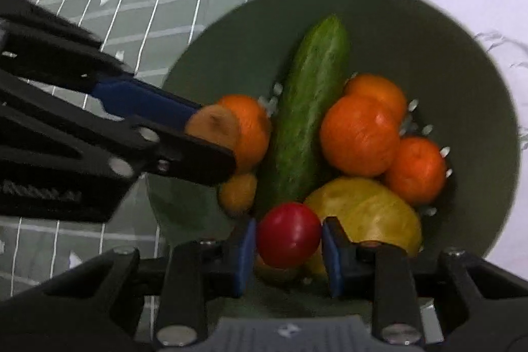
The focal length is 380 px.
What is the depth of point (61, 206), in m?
0.082
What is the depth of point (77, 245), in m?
0.257
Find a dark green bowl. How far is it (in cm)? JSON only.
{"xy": [474, 47], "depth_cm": 19.3}
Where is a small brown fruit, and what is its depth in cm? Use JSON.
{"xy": [214, 126], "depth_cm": 16.2}
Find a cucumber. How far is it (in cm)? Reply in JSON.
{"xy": [311, 103], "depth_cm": 22.6}
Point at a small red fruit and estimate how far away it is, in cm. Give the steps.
Pixel: (288, 234)
Edge pixels: (288, 202), (288, 269)
Span in pixels = 269 - 202 = 67 px
Physical span ≈ 2.6 cm
Depth = focal length * physical span / span in pixels = 380 * 2.6 / 67 = 14.7 cm
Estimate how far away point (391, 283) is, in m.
0.079
